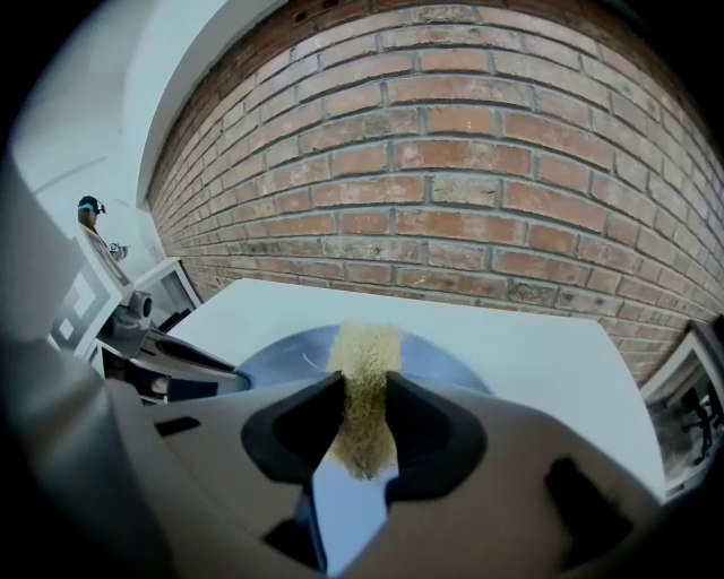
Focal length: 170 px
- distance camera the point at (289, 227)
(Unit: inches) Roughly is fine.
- 16 inches
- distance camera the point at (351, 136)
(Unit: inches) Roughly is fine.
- 10 inches
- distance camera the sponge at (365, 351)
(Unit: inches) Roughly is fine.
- 4 inches
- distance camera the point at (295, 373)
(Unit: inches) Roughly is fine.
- 7 inches
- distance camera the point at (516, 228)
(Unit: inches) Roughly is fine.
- 9 inches
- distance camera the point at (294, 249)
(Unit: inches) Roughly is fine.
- 18 inches
